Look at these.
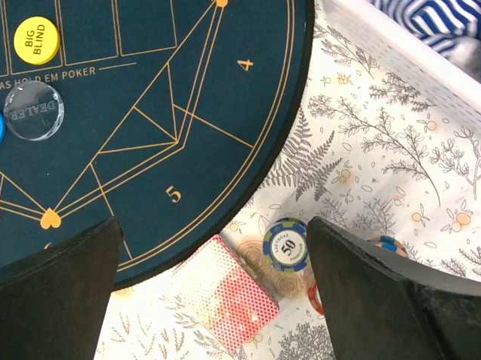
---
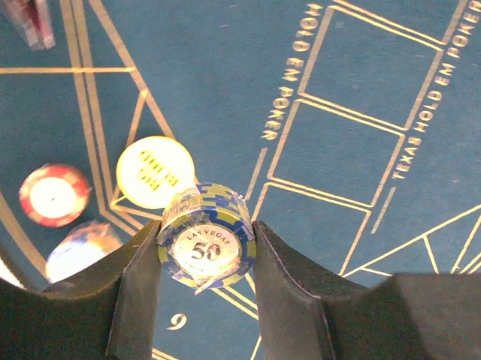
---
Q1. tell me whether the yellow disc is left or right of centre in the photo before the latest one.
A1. left

